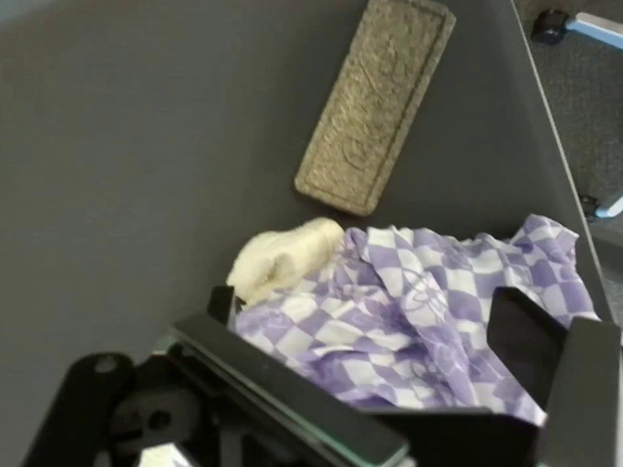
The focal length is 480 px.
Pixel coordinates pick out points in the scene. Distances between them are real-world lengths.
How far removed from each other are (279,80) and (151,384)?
21.8 centimetres

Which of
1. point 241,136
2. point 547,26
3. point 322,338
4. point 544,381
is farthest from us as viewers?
point 547,26

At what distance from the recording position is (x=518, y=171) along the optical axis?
301 millimetres

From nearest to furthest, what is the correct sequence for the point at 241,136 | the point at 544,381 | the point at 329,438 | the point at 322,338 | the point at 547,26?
1. the point at 329,438
2. the point at 544,381
3. the point at 322,338
4. the point at 241,136
5. the point at 547,26

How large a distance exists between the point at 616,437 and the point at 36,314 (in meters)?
0.286

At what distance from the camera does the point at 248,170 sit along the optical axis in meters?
0.282

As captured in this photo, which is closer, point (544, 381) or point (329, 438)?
point (329, 438)

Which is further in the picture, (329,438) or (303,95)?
(303,95)

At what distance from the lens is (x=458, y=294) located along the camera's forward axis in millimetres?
248

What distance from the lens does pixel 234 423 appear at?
9.1 centimetres

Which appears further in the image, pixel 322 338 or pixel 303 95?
pixel 303 95

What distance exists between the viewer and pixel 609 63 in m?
1.119

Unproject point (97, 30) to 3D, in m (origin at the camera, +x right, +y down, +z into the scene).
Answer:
(-0.126, -0.119, 0.272)

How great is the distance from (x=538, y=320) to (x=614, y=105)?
120.0 cm

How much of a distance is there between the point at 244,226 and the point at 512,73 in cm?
18.6

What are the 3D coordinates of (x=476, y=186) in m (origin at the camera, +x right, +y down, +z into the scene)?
(0.099, -0.029, 0.299)

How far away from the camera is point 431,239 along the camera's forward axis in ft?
0.867

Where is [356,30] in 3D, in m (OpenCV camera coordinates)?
(0.026, -0.119, 0.282)

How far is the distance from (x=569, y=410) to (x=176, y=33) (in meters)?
0.271

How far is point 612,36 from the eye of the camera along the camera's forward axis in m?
1.015

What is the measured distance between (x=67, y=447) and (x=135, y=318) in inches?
8.39

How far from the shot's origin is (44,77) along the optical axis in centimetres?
26.8

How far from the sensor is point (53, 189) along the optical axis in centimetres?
26.9
